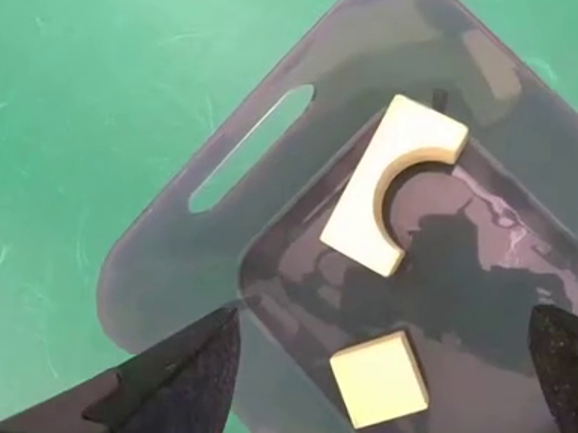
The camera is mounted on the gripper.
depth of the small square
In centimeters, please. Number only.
18.9
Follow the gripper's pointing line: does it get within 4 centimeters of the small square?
No.
